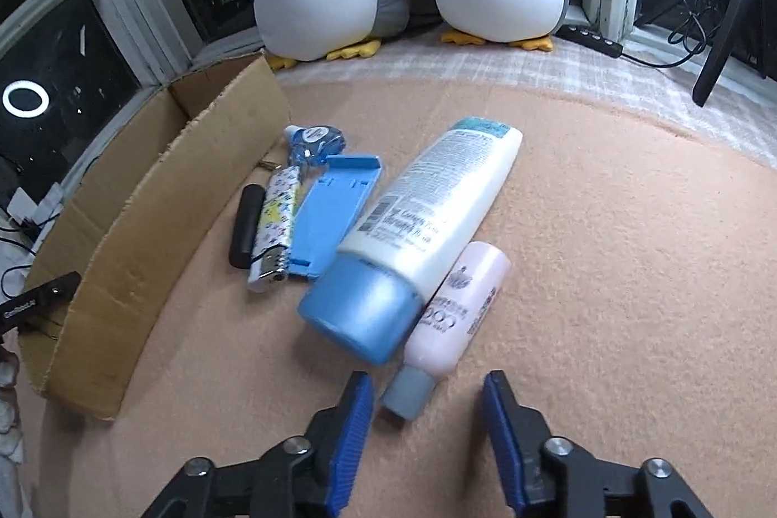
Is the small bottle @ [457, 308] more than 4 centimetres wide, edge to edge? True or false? false
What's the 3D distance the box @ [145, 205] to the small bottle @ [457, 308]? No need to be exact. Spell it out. seventeen centimetres
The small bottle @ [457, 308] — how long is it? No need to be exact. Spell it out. seven centimetres
